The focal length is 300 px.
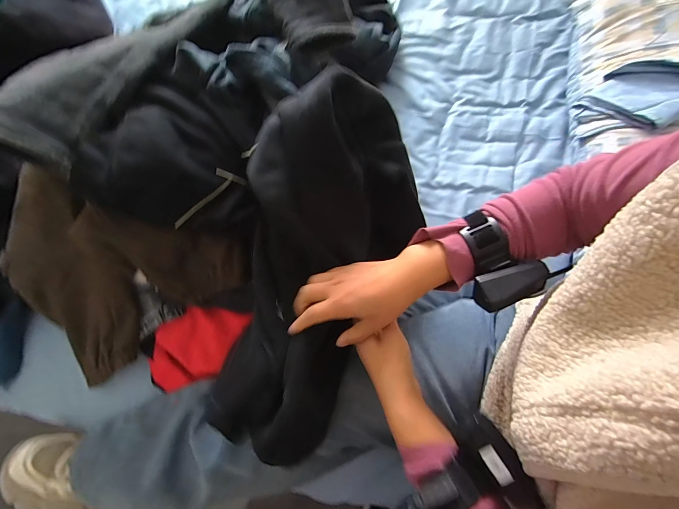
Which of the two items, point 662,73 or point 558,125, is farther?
point 558,125

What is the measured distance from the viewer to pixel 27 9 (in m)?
0.516

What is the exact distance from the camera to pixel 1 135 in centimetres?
35.4

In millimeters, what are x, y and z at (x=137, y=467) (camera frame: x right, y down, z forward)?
(-309, 325, 466)

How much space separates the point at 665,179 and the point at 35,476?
80.7 cm

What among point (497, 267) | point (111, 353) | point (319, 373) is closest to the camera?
point (497, 267)

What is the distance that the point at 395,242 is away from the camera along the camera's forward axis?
43.2cm

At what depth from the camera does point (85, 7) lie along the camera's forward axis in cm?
62.8

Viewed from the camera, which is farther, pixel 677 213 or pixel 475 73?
pixel 475 73

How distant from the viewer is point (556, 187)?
29.6cm

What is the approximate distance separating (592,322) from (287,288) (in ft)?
1.048

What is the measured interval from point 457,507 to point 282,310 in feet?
0.885

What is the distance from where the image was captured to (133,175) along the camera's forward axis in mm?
393

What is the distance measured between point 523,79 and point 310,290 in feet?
2.337

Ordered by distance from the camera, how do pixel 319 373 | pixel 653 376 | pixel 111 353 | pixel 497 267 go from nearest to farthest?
pixel 653 376, pixel 497 267, pixel 319 373, pixel 111 353

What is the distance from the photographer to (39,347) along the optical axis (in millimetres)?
554

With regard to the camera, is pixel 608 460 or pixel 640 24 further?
pixel 640 24

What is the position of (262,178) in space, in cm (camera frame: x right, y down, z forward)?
(-9.8, -9.7, 38.6)

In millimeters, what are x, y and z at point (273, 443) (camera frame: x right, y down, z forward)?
(-79, 224, 361)

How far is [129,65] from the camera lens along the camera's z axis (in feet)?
1.453

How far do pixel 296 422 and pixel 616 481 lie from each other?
0.296 meters

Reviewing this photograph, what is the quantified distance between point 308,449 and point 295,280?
0.686 feet

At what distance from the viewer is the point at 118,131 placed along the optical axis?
0.400m
